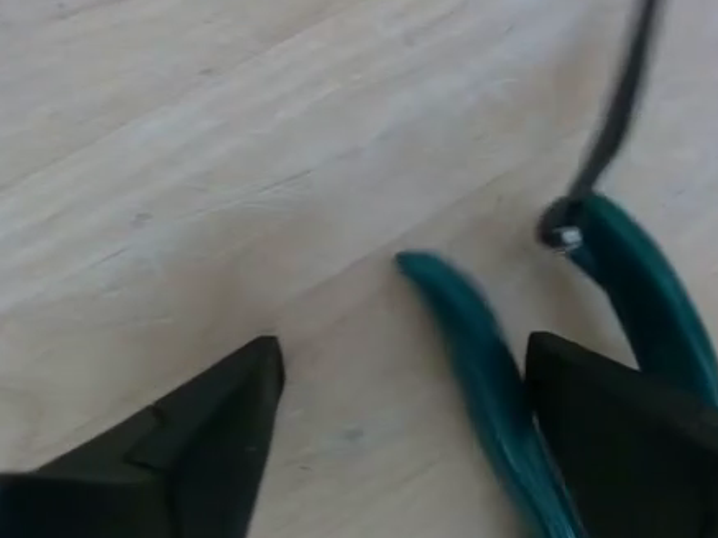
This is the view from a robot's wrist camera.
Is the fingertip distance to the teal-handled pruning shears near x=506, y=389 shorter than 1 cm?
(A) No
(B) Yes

A

